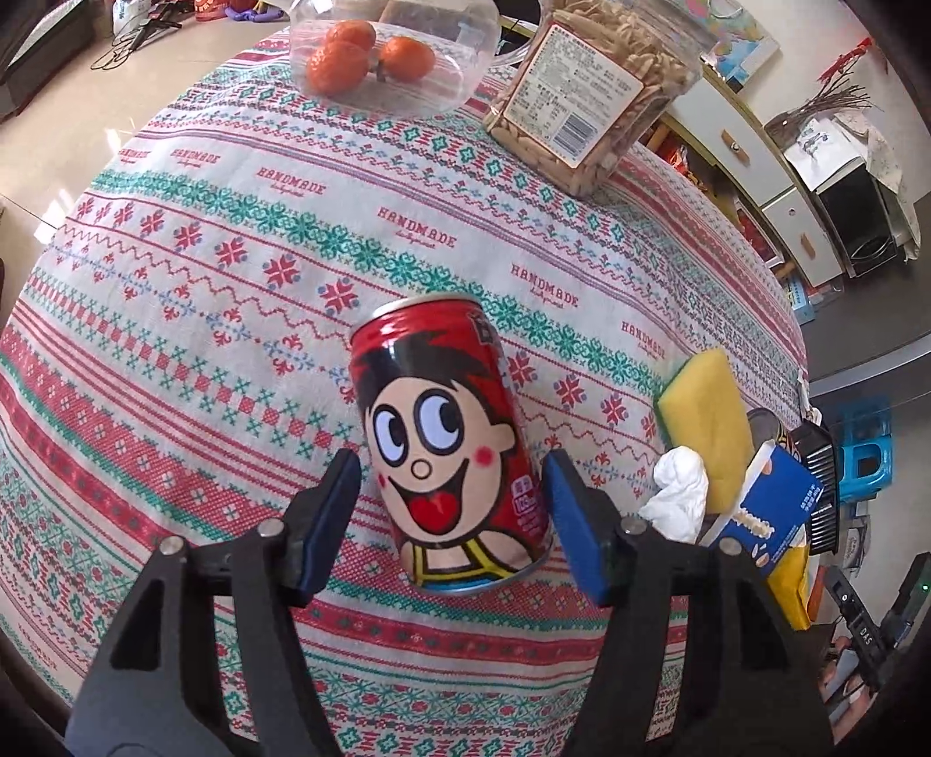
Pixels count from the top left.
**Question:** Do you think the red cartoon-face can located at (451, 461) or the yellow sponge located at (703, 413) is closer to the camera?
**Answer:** the red cartoon-face can

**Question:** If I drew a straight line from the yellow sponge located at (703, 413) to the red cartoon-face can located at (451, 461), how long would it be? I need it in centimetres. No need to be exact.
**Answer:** approximately 15 centimetres

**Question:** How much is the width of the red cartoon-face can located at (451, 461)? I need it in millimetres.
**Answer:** approximately 42 millimetres

